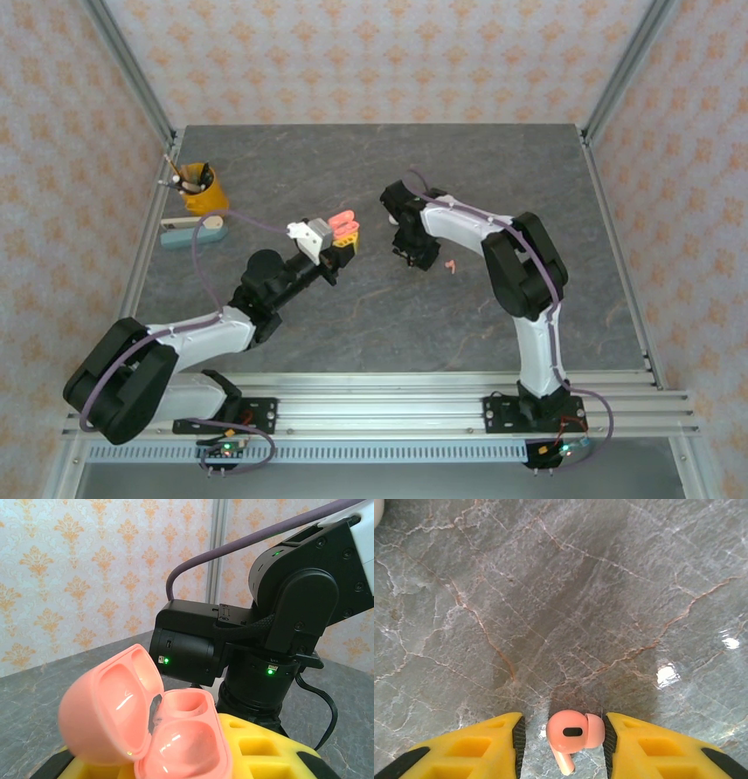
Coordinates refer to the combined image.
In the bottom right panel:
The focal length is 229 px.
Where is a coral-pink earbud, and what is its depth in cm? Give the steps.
Location: (571, 733)
Opposite edges: (552, 716), (584, 748)
Apparent span = √((584 - 552)² + (748 - 716)²) = 45 px
Physical span ≈ 1.6 cm
Depth = focal length × physical span / apparent span = 229 × 1.6 / 45 = 8.1 cm
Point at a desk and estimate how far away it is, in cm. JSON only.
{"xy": [550, 586], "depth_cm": 7.7}
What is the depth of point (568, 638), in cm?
8.2
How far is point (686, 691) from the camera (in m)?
0.085
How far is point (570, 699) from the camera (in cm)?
9.0
